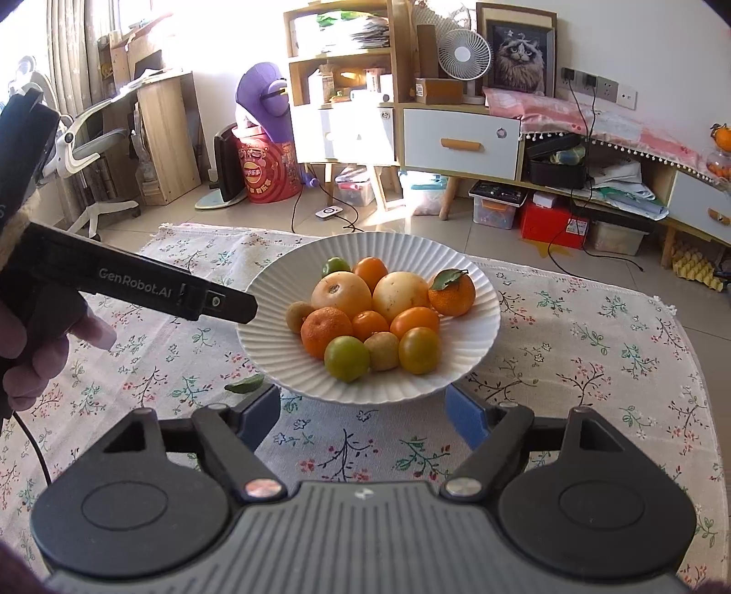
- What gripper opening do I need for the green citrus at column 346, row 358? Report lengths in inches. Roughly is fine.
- Somewhere near 1 inch.
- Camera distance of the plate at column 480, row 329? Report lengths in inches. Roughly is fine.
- The camera is 10 inches from the plate at column 480, row 329.
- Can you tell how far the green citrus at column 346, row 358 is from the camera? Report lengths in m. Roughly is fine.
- The depth is 0.21 metres.
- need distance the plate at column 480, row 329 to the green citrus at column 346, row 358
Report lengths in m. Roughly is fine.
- Somewhere around 0.10 metres.
